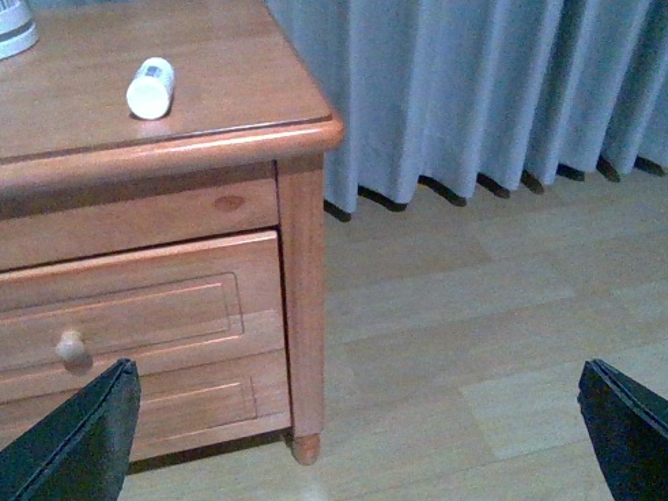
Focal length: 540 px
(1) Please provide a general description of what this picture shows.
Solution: The picture shows a wooden cabinet with a small white bottle lying on top, beside a pale floor and a long blue-grey curtain, with dark gripper fingers at the lower left and right edges.
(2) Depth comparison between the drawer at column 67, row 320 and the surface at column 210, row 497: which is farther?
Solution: Looks like the surface at column 210, row 497.
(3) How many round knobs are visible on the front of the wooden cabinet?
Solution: One round knob is visible on the front of the cabinet.
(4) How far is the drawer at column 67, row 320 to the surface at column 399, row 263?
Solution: Just about 67.8 centimetres.
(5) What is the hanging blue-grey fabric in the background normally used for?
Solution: It is normally used to cover a window, blocking light and providing privacy.
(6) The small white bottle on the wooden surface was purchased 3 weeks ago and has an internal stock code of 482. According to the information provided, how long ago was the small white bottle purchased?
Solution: 3 weeks ago.
